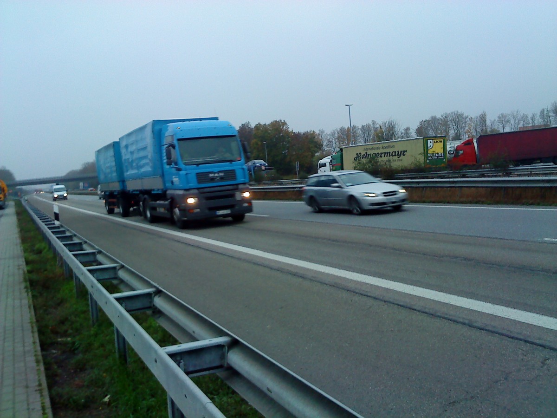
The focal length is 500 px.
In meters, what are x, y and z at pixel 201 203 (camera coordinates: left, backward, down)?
(2.52, -16.50, -0.17)

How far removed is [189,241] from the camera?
47.2ft

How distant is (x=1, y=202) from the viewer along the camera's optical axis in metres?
58.8

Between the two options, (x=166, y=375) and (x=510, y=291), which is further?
(x=510, y=291)

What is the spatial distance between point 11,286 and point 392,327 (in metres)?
8.01

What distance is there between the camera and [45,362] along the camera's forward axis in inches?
231

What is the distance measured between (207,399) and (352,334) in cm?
305

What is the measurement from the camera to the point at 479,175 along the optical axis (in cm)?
3070

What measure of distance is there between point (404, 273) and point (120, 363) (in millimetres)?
4562

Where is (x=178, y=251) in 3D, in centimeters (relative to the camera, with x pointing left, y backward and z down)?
(252, -1269, 107)

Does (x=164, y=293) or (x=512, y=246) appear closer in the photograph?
(x=164, y=293)

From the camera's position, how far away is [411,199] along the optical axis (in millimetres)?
20891

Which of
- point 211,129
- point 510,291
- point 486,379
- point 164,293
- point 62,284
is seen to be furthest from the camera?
point 211,129

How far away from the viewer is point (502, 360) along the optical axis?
14.4ft

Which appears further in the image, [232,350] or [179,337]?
[179,337]

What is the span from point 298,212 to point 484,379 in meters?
16.3

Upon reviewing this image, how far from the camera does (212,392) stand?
445cm

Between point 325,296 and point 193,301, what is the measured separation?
199 centimetres

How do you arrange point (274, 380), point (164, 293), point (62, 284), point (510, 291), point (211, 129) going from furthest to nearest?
1. point (211, 129)
2. point (62, 284)
3. point (510, 291)
4. point (164, 293)
5. point (274, 380)

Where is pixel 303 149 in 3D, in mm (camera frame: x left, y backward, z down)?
(-3444, -69875, -8273)

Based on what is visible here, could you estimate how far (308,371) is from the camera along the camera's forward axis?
4.60m

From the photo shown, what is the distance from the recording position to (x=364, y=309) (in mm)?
6297

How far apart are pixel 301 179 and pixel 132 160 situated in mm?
24816
